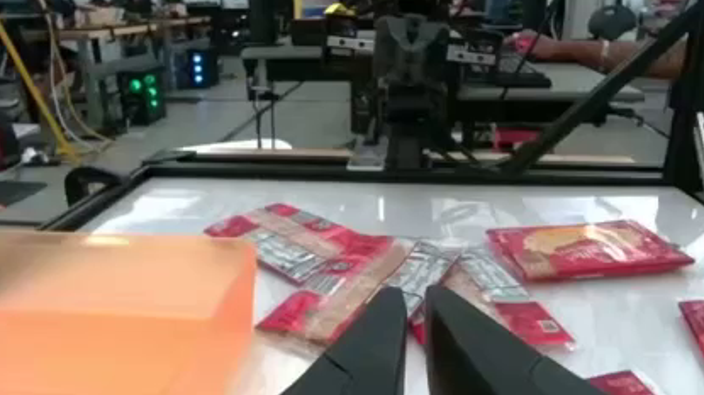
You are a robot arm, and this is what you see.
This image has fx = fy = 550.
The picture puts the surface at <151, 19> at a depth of 5158 millimetres.
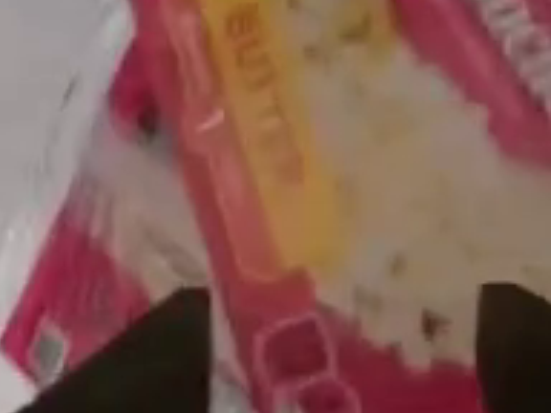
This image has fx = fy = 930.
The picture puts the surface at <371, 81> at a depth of 153 millimetres.
